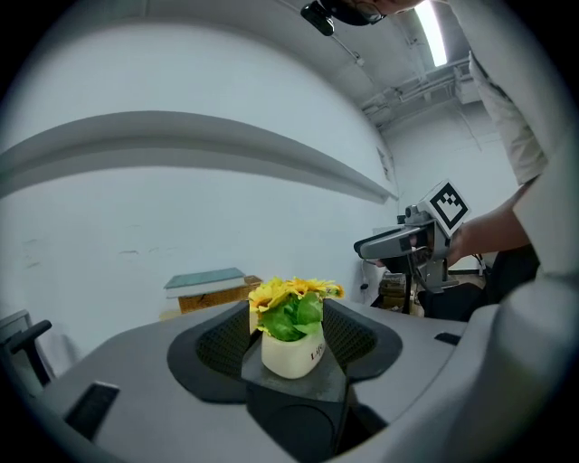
The camera sees the spot at (388, 292) at a depth of 1.52 m.
distance from the spot at (289, 117) to the spot at (352, 226) is roughly 1.04 m
Looking through the camera, the spot at (346, 203) is about 1.21 m away.
The spot at (365, 208) lies at roughly 1.49 m from the camera.
